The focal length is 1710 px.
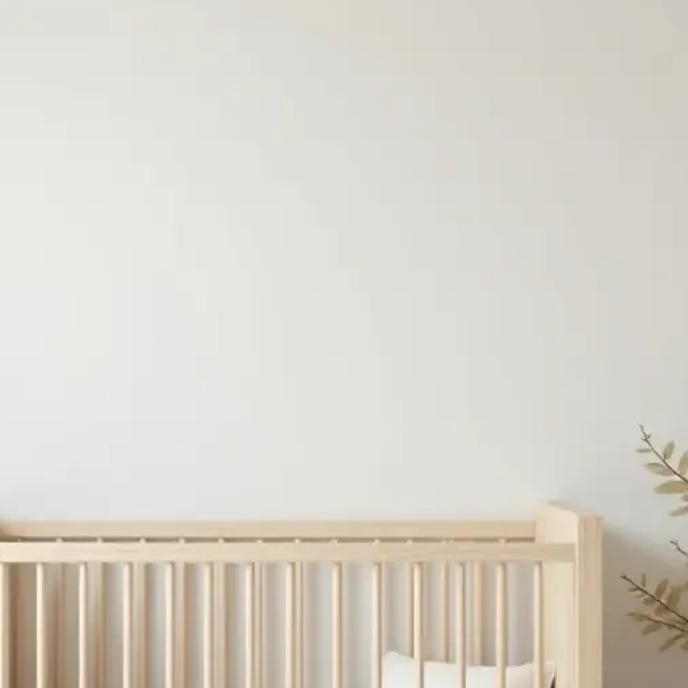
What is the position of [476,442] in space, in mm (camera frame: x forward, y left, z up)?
(3436, -265, -197)

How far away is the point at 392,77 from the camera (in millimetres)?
3483

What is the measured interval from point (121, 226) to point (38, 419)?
422mm

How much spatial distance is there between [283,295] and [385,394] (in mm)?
285

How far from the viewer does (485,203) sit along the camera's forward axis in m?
3.47

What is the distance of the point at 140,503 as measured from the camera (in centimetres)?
341

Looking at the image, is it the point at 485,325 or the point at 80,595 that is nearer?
the point at 80,595

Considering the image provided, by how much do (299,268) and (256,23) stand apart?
1.64 ft

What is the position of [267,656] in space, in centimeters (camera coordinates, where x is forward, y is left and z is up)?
(337, 15, -62)

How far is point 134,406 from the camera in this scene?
3.43 m

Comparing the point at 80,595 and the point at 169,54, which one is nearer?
the point at 80,595

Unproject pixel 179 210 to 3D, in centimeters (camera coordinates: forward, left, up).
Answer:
(346, 33, 27)

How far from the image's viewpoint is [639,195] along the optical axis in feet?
11.4

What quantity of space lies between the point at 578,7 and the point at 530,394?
0.78 metres

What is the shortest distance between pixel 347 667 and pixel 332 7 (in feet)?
4.35

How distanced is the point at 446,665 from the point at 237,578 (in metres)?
0.48

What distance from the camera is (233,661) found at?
11.0 feet

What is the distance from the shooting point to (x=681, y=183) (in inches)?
137

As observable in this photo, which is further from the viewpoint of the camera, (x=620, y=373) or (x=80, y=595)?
(x=620, y=373)

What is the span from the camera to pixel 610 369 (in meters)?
3.46

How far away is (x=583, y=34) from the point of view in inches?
138
